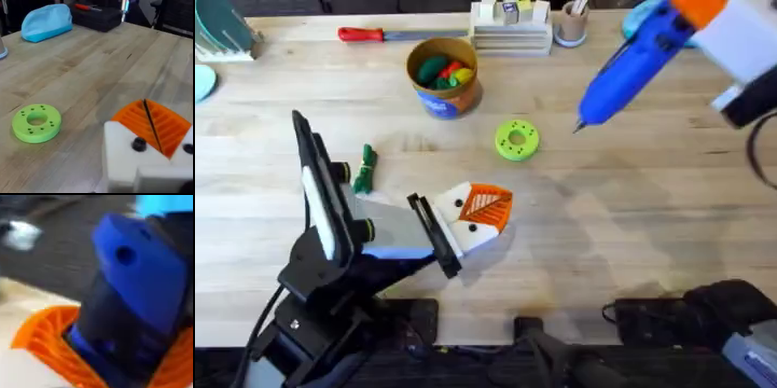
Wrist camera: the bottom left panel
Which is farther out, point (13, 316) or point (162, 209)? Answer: Point (162, 209)
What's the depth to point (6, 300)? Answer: Approx. 3.4 ft
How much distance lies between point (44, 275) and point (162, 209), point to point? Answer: Approx. 4.5 ft
